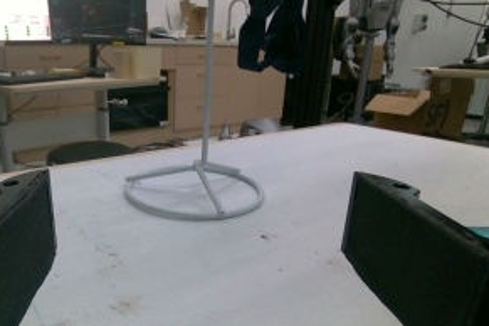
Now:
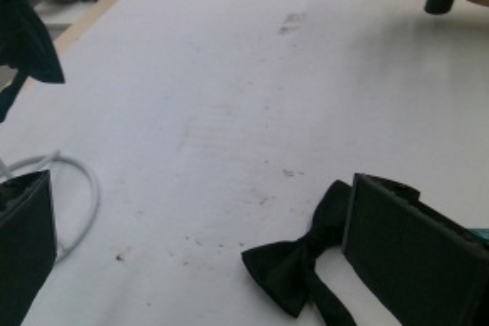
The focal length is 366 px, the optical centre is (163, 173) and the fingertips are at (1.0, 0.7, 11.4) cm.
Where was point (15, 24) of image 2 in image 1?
[288, 24]
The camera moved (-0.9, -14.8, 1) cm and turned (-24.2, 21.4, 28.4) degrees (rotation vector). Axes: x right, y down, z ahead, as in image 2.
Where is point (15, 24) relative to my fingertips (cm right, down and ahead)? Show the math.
Same point in image 1: (288, 24)
Lens distortion: small
Without the rotation = (288, 24) rotated by (24.2, -21.4, -28.4) degrees = (8, -224)
Disparity in y = -224 − 24 = -248 px
Pixels from centre = -224 − 173 = -397 px
Depth = (focal length × move down − pixels from centre × move ahead) ÷ disparity = (366 × (-14.8) − (-397) × 1) ÷ (-248) = (-5416.8 − (-397)) ÷ (-248) = -5019.8 ÷ (-248) = 20.2 cm
Right of the camera = (x − centre x) × depth ÷ focal length = (15 − 163) × 20.2 ÷ 366 = -8.2 cm
Down from the camera = (y − centre y) × depth ÷ focal length = (24 − 173) × 20.2 ÷ 366 = -8.2 cm
Offset = (right, down, depth) − fingertips = (-8.2, -8.2, 20.2) − (1.0, 0.7, 11.4) = (-9.2, -8.9, 8.8) cm
If I closed now, would that point be between the fingertips? no
